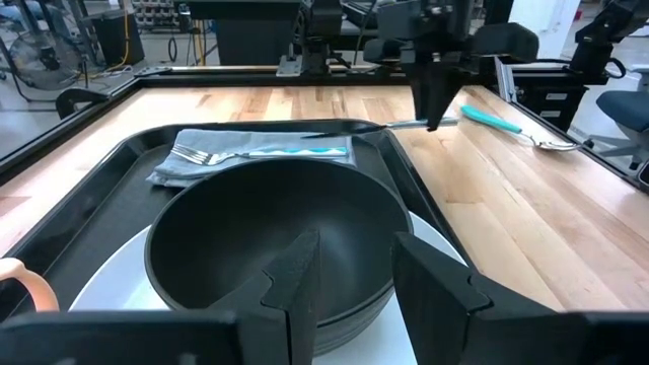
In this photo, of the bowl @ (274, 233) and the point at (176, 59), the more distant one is the point at (176, 59).
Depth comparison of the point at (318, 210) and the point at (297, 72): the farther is the point at (297, 72).
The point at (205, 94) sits 652 mm from the camera.
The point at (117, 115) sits 564 mm from the camera.
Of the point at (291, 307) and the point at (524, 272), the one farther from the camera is the point at (524, 272).
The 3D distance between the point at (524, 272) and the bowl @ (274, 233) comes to 208 mm.
